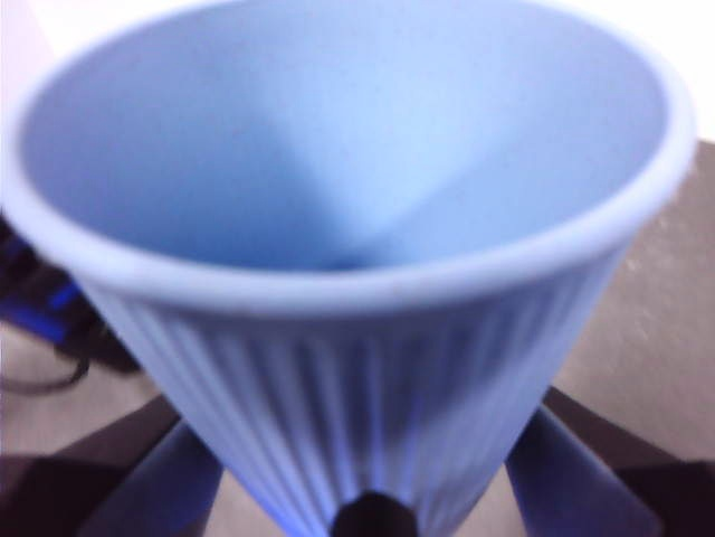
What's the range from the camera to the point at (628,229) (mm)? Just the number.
49

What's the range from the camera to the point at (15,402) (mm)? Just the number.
460

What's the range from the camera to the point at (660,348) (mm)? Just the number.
467

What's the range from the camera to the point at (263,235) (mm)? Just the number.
113

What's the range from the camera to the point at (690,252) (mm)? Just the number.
550

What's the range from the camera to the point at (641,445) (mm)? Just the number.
87

